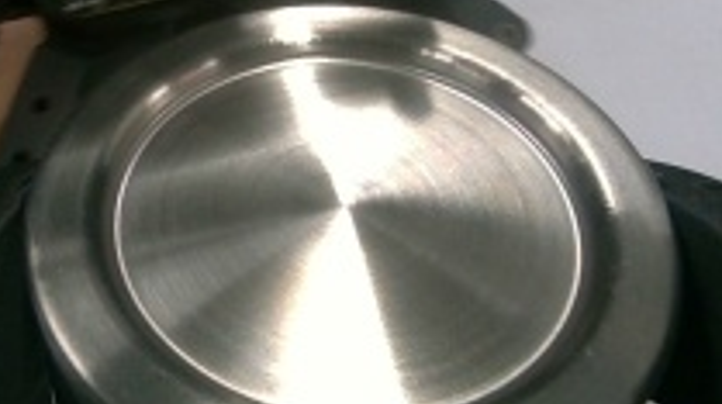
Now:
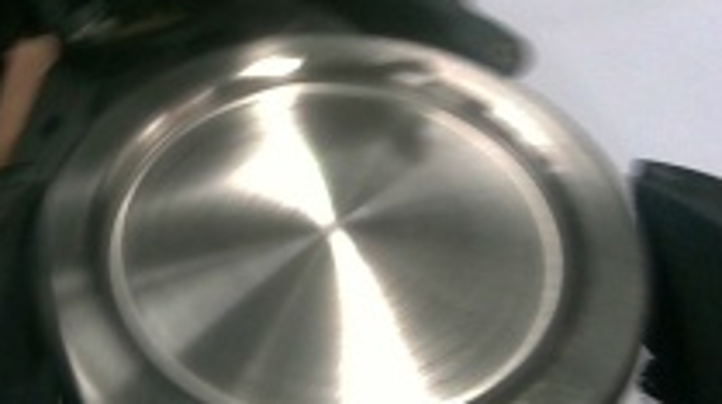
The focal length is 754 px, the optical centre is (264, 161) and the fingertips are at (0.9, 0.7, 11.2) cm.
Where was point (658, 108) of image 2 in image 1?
[649, 96]
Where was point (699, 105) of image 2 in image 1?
[692, 94]
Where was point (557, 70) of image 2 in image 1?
[553, 56]
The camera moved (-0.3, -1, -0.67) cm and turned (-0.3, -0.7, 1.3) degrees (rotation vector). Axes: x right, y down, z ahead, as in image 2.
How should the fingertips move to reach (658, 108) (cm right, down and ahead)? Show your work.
In image 1: (649, 96)
Lens distortion: small
Without the rotation = (649, 96) rotated by (0.3, 0.7, -1.3) degrees = (659, 83)
Shift in y = 83 - 108 = -25 px
Pixels from centre = 83 - 161 = -78 px
Depth = (focal length * move down - pixels from centre * move ahead) / shift = (754 * (-1) - (-78) * (-0.67)) / (-25) = (-754 - 52.26) / (-25) = -806.26 / (-25) = 32.3 cm
Right of the camera = (x - centre x) * depth / focal length = (658 - 264) * 32.3 / 754 = 16.9 cm
Down from the camera = (y - centre y) * depth / focal length = (108 - 161) * 32.3 / 754 = -2.3 cm
From the fingertips = (right, down, depth) - fingertips = (16.9, -2.3, 32.3) - (0.9, 0.7, 11.2) = (16.0, -3.0, 21.1) cm
Would the fingertips close on that exact spot? no
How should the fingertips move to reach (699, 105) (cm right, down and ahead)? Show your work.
In image 1: (692, 94)
Lens distortion: small
Without the rotation = (692, 94) rotated by (0.3, 0.7, -1.3) degrees = (703, 80)
Shift in y = 80 - 105 = -25 px
Pixels from centre = 80 - 161 = -81 px
Depth = (focal length * move down - pixels from centre * move ahead) / shift = (754 * (-1) - (-81) * (-0.67)) / (-25) = (-754 - 54.27) / (-25) = -808.27 / (-25) = 32.3 cm
Right of the camera ~ 18.8 cm
Down from the camera ~ -2.4 cm
From the fingertips = (right, down, depth) - fingertips = (18.8, -2.4, 32.3) - (0.9, 0.7, 11.2) = (17.9, -3.1, 21.1) cm
Would the fingertips close on that exact spot? no
